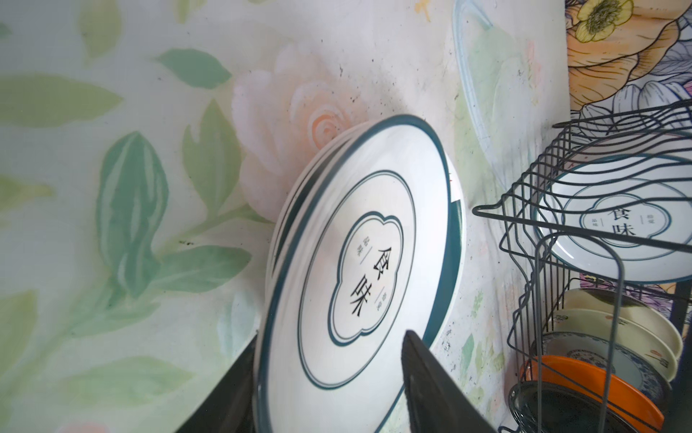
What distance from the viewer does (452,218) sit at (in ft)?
0.659

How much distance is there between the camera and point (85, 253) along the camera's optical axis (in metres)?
0.097

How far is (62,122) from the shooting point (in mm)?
89

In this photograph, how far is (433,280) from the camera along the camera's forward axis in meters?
0.202

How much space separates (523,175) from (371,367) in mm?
314

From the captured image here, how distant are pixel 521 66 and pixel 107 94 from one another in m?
0.402

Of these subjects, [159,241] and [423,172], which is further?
[423,172]

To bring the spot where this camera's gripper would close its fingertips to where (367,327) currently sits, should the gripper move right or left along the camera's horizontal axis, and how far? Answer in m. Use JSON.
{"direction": "right", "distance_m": 0.020}

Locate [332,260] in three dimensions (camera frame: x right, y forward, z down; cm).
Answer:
(-0.3, 12.6, 2.5)

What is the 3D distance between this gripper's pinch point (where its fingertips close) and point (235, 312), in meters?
0.067

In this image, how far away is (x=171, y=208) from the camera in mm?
111

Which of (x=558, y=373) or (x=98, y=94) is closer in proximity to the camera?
(x=98, y=94)

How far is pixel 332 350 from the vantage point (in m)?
0.132

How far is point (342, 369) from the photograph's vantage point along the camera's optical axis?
0.139 m

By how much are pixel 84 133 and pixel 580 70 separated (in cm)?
61.6

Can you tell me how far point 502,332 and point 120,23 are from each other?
1.593ft

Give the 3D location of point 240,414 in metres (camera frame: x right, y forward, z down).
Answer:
(-0.025, 0.063, 0.050)

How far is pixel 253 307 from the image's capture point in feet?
0.453

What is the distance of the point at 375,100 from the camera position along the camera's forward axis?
173 millimetres

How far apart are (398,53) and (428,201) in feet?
0.346

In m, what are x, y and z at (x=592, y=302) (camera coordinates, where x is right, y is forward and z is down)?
(0.428, 0.407, 0.148)

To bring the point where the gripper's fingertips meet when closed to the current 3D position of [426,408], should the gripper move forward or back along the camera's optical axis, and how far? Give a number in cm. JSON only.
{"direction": "back", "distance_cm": 1.9}

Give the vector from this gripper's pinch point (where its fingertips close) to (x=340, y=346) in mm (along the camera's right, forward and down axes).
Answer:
(3, 43, 22)

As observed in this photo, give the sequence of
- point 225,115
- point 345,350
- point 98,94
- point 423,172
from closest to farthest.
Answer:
1. point 98,94
2. point 225,115
3. point 345,350
4. point 423,172

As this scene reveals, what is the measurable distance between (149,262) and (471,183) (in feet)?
0.918

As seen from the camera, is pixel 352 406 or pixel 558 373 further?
pixel 558 373

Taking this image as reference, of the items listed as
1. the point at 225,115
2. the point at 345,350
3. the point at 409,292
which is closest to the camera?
the point at 225,115
